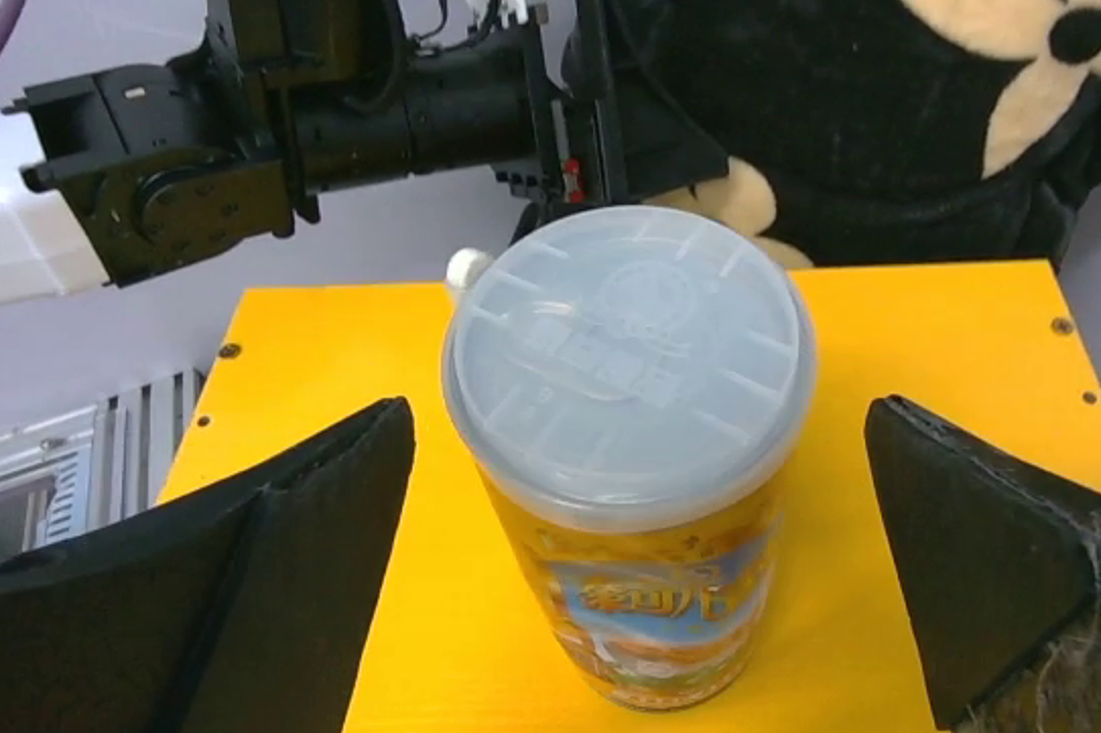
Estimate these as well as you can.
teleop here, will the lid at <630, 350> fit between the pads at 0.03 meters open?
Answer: no
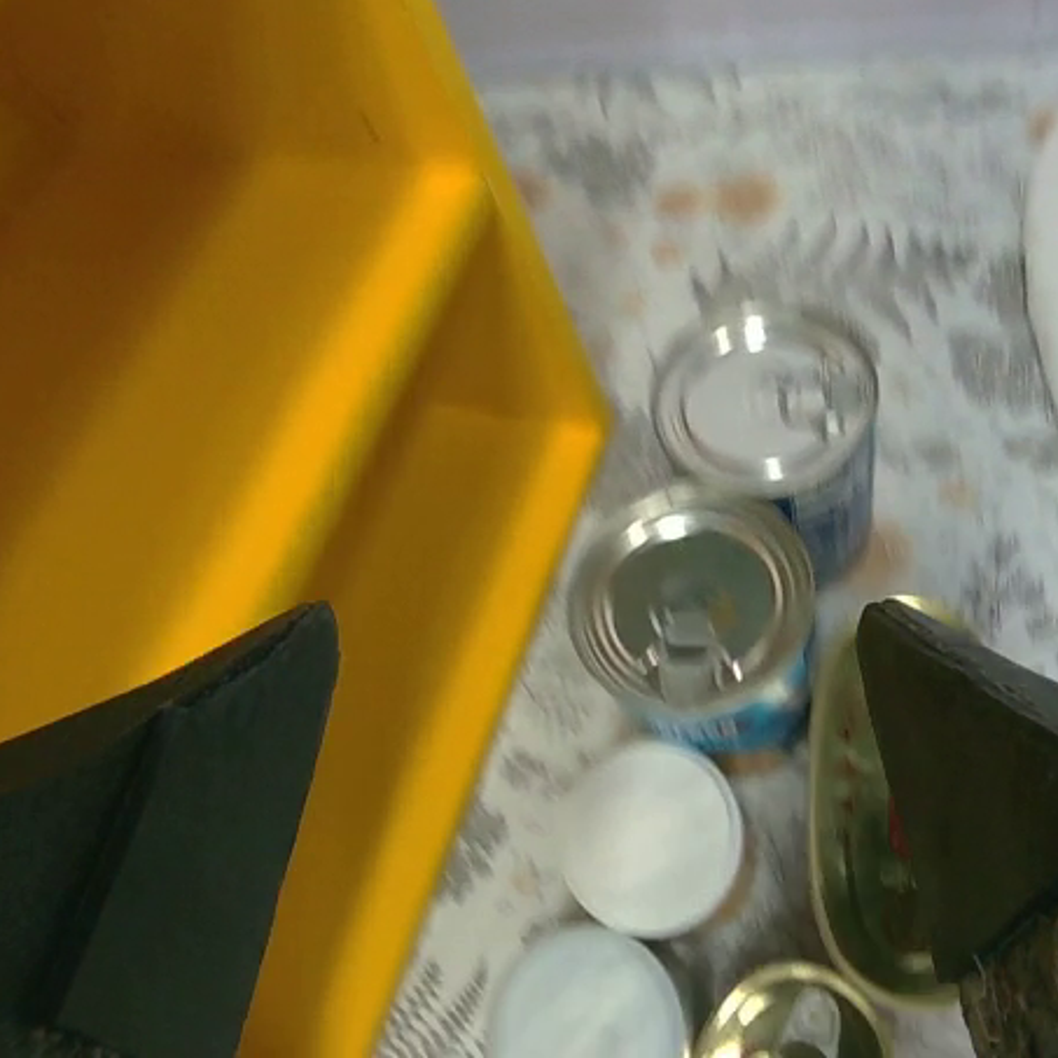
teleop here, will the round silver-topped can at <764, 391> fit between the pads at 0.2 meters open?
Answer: yes
